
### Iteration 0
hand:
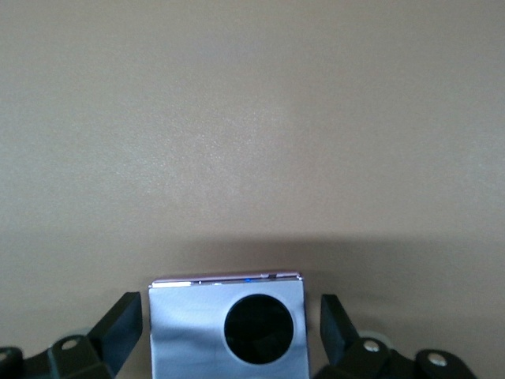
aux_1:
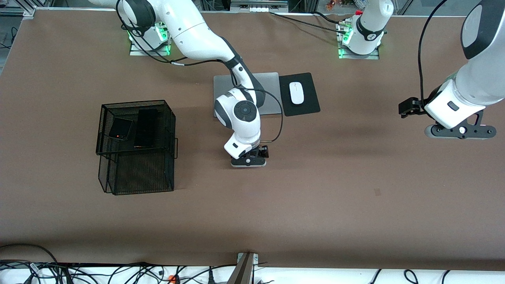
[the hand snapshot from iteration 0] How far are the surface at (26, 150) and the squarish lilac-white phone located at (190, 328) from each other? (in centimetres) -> 13.3
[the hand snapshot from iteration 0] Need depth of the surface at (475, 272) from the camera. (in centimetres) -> 15.8

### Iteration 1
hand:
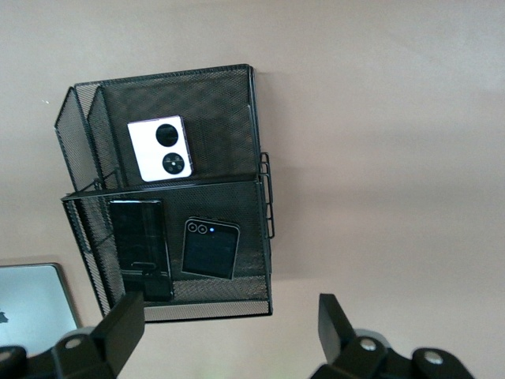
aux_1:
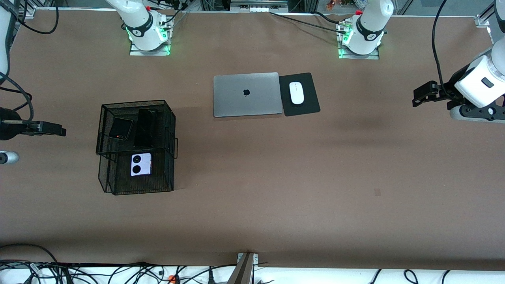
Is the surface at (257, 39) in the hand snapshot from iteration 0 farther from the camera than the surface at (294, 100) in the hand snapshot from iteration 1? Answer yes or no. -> No
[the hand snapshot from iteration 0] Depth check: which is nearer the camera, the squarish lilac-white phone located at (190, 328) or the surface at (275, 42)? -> squarish lilac-white phone located at (190, 328)
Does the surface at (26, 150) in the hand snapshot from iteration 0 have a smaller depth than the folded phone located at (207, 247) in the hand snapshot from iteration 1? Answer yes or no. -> Yes
